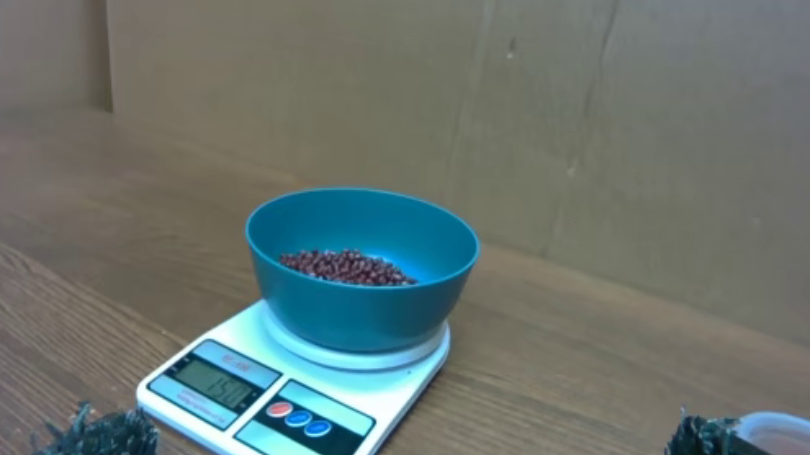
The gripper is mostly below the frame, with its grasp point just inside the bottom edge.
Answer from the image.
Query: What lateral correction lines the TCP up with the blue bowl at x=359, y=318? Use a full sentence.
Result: Laterally, the blue bowl lies away from the gripper tips by 3.5 cm to the left.
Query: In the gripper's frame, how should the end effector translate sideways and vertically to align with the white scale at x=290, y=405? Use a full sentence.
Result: To center the white scale at x=290, y=405 on the tool axis, the gripper moves 7.9 cm to the left and 15.8 cm down.
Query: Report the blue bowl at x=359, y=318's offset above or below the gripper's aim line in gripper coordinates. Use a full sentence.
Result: For the arm to point straight at the blue bowl at x=359, y=318, its up/down shift in the gripper frame is 10.4 cm down.
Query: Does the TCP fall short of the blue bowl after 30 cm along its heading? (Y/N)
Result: N
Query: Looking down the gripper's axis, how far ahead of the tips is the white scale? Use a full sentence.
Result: Moving straight along its axis, the tool tip reaches the level of the white scale after 19.1 cm.
